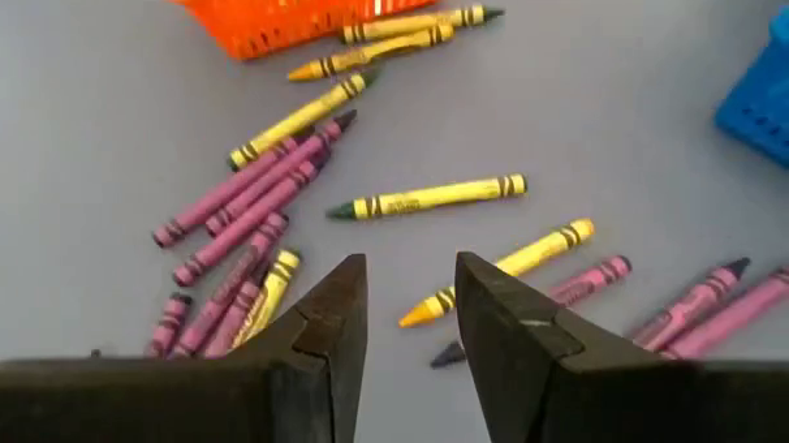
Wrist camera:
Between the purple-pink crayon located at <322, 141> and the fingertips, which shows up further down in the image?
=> The fingertips
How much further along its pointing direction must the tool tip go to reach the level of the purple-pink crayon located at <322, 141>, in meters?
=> 0.109 m
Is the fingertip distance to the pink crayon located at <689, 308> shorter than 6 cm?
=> No
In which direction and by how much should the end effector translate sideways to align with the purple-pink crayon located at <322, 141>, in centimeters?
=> Left: 3.4 cm
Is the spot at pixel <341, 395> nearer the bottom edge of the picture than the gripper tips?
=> Yes
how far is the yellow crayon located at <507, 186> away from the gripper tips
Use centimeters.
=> 10.1 cm
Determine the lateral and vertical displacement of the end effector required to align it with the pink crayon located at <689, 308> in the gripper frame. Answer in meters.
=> Right: 0.116 m, down: 0.040 m
